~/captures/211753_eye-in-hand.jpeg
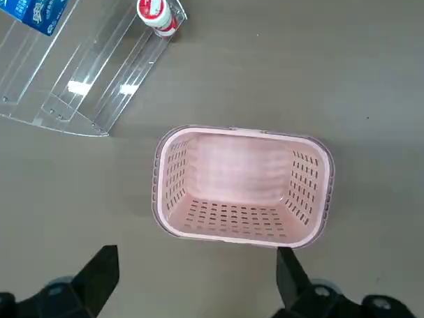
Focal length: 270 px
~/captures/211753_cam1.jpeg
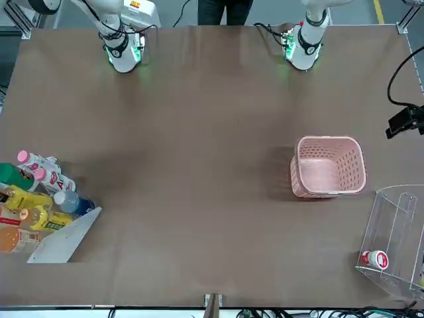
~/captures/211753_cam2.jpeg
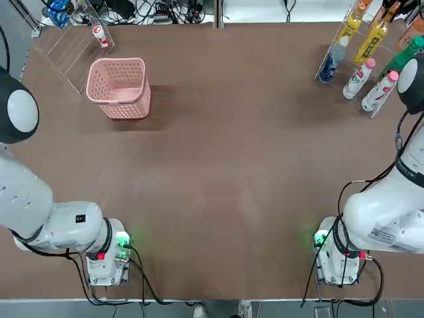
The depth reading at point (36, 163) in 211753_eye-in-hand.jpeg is 648 mm.
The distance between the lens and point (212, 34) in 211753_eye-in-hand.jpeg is 587 mm.
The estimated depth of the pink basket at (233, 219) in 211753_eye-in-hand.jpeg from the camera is 557 mm.
